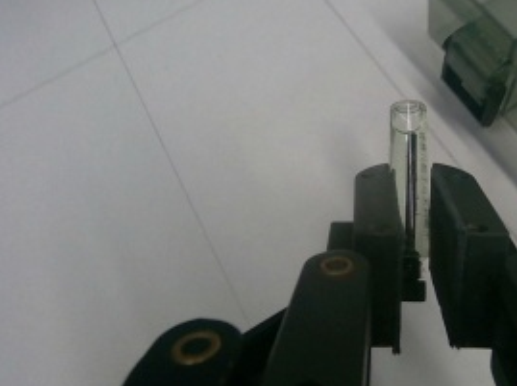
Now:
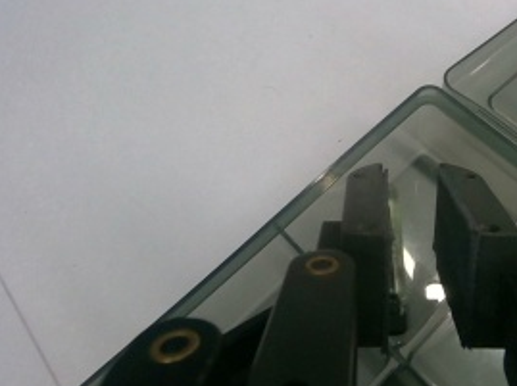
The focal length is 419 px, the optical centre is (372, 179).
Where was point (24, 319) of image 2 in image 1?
out of view
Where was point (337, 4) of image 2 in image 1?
out of view
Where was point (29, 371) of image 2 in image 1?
[320, 13]
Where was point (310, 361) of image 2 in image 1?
on the gripper
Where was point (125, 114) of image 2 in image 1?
out of view
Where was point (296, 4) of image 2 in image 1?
out of view
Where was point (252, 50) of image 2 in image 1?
out of view
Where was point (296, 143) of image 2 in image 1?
out of view
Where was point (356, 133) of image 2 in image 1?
out of view
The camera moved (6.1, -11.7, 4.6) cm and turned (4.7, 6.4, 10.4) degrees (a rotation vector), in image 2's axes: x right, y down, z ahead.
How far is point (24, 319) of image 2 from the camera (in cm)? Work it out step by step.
Same point in image 1: out of view, so can't triangulate
Depth by eye ≈ 14.9 cm
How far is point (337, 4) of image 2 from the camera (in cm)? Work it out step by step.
Same point in image 1: out of view, so can't triangulate
Depth by eye ≈ 20.4 cm
